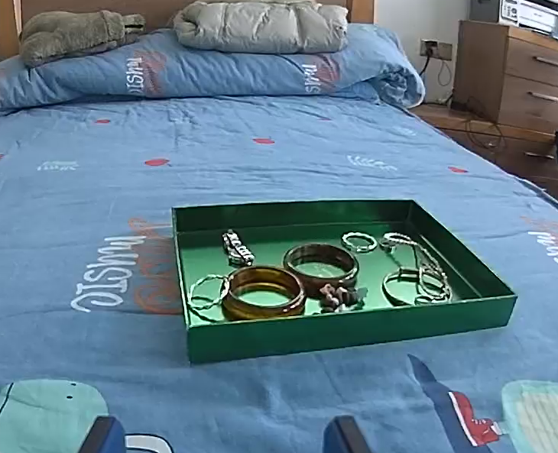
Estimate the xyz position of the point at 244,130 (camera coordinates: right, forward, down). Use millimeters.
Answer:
(-71, 1021, -213)

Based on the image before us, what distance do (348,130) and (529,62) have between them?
115.2 centimetres

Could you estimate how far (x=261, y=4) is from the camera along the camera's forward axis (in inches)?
56.67

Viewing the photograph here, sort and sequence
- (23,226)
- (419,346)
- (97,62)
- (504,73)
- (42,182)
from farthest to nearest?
(504,73) > (97,62) > (42,182) > (23,226) > (419,346)

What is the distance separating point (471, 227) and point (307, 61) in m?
0.997

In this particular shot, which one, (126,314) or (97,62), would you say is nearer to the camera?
(126,314)

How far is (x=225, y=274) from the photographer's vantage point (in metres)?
0.450

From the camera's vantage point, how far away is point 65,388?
0.303 metres

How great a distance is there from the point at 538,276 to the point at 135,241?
472mm

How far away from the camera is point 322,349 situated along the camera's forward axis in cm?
35.8

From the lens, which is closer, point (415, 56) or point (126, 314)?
point (126, 314)

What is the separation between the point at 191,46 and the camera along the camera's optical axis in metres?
1.389

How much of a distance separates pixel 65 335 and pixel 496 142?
6.046ft

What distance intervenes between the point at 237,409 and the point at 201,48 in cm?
130.2

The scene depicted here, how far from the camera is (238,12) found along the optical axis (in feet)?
4.531

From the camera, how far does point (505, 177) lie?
0.900 m

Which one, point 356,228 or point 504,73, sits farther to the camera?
point 504,73

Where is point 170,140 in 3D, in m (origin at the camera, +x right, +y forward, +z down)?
(-0.217, 0.930, -0.178)

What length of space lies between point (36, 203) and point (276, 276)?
39.6cm

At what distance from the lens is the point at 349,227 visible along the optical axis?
56.0 centimetres

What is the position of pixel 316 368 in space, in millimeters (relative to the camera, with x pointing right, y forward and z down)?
(29, 339, 105)

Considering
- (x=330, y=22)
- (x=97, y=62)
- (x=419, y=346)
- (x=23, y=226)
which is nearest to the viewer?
(x=419, y=346)

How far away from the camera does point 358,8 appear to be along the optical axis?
1.817 metres
